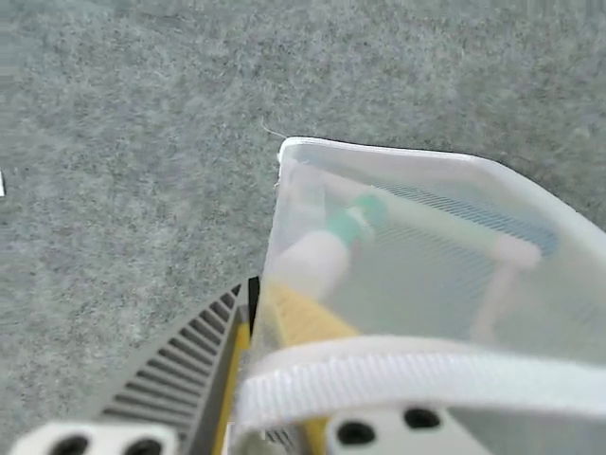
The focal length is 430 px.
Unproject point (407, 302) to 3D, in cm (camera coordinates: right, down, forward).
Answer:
(5.1, 3.6, 19.1)

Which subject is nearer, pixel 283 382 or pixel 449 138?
pixel 283 382

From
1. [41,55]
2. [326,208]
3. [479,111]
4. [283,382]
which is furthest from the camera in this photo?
[479,111]

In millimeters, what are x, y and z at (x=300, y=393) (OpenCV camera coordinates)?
(1, 25, 63)

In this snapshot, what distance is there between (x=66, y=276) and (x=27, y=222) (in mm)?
38

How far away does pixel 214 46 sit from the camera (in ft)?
0.822

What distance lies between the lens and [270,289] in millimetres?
96

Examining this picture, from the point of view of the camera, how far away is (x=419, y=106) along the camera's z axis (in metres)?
0.267

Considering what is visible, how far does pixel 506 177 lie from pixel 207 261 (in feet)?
0.568

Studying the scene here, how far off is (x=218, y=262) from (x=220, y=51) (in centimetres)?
12.4

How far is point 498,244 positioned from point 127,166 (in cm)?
20.3

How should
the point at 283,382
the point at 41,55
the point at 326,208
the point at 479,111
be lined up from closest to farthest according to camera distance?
the point at 283,382 → the point at 326,208 → the point at 41,55 → the point at 479,111

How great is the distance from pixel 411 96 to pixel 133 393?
0.808 ft

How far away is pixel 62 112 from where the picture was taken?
245mm

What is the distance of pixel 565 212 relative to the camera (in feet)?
0.666

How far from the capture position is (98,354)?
0.847 ft

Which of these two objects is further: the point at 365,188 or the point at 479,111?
the point at 479,111

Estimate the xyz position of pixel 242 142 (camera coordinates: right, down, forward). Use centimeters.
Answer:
(-3.0, -4.7, 25.7)

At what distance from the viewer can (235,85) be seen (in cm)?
25.4

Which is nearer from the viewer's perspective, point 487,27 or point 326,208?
point 326,208

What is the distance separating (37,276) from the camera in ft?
0.823

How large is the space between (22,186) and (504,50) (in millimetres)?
299

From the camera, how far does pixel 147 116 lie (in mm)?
250
